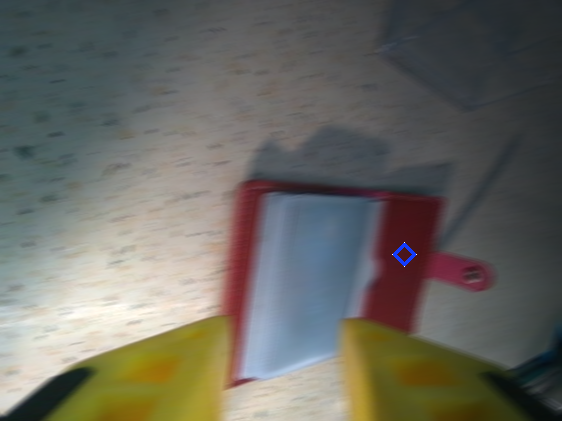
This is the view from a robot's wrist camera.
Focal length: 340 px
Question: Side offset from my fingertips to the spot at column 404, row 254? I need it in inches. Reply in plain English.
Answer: Approximately 3.1 inches to the right.

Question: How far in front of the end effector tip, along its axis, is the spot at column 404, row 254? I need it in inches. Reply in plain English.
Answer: It's 4.8 inches.

